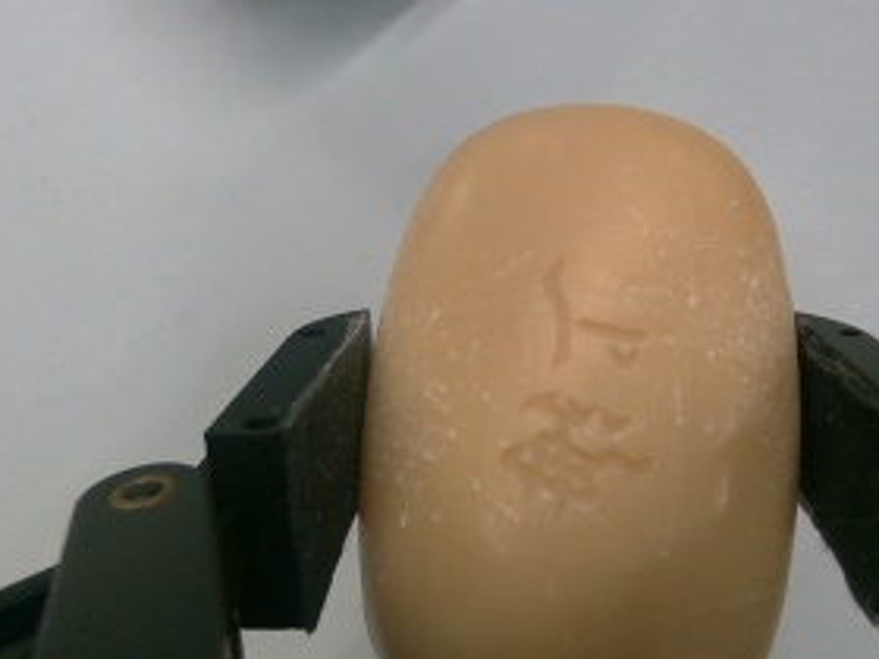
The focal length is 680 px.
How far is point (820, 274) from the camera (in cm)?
19.1
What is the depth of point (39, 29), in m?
0.219
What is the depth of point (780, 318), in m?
0.090
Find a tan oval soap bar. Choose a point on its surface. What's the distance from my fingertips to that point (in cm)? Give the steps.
Where the fingertips would meet: pixel (560, 347), depth ≈ 10.8 cm
Tan oval soap bar: pixel (582, 418), depth ≈ 7.5 cm
Forward = object depth − fingertip depth = 7.5 − 10.8 = -3.3 cm
Right of the fingertips ≈ 0.1 cm
Down from the fingertips ≈ 0.9 cm
Total distance = √(forward² + right² + down²) = √((-3.3)² + 0.1² + 0.9²) = 3.4 cm
